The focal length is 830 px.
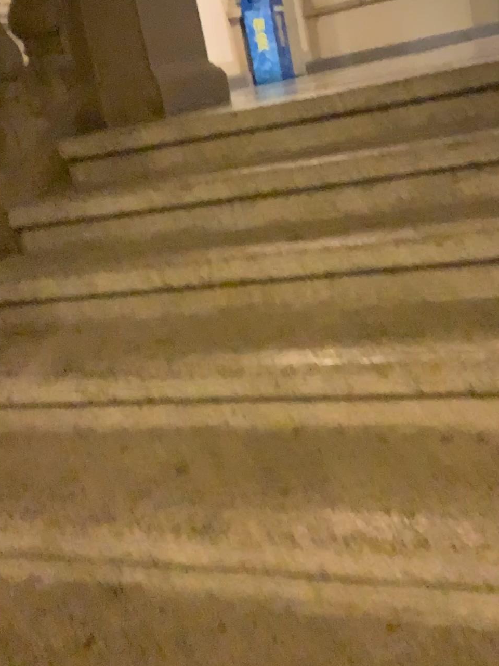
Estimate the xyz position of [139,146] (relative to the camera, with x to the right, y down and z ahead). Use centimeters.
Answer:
(-37, -62, 275)

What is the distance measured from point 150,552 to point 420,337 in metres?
0.64

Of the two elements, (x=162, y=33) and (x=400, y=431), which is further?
(x=162, y=33)

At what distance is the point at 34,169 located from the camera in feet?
9.10

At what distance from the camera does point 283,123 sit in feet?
8.29

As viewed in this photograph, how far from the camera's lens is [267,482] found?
5.00ft

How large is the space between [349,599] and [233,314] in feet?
2.48

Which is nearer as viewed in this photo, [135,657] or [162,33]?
[135,657]

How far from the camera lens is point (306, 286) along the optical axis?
1.93 metres

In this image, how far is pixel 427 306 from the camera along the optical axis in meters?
1.77

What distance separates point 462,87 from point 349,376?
3.58 feet

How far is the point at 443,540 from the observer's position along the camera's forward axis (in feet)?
4.24

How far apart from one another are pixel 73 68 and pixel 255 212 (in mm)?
1207

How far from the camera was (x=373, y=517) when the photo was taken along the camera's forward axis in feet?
4.43

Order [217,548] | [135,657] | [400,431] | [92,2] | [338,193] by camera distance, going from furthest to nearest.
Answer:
[92,2] > [338,193] > [400,431] > [217,548] > [135,657]

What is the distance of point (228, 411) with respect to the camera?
5.81 ft

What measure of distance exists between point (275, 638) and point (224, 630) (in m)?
0.09

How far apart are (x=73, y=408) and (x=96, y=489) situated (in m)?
0.35

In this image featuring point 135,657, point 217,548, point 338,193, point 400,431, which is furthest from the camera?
point 338,193

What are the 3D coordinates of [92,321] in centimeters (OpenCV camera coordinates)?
(-39, -3, 207)

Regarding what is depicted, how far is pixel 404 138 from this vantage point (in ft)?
7.23

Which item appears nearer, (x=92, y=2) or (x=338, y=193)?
(x=338, y=193)

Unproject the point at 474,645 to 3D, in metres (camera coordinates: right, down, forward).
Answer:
(0.32, 0.45, 1.23)
